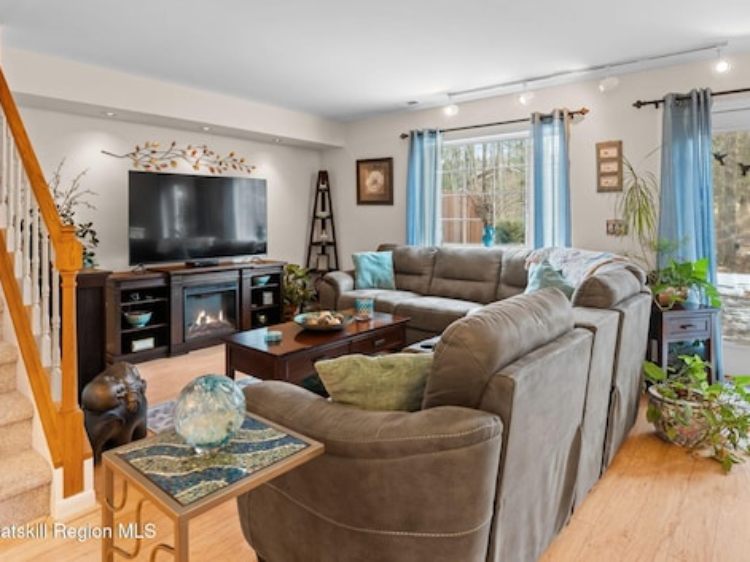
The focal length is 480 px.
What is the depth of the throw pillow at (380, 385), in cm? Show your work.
Endpoints: (315, 370), (430, 370)
True size ≈ 35.6 cm
Size in the image = 430 - 315 = 115 px
Distance from the camera = focal length · true size / size in the image = 480 · 35.6 / 115 = 148.6 cm
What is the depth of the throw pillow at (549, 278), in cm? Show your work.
Endpoints: (527, 281), (575, 289)
True size ≈ 38.0 cm
Size in the image = √((575 - 527)² + (289 - 281)²) = 49 px
Distance from the camera = focal length · true size / size in the image = 480 · 38.0 / 49 = 372.2 cm
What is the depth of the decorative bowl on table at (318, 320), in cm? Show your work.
Endpoints: (293, 320), (350, 320)
True size ≈ 37.6 cm
Size in the image = 350 - 293 = 57 px
Distance from the camera = focal length · true size / size in the image = 480 · 37.6 / 57 = 316.6 cm
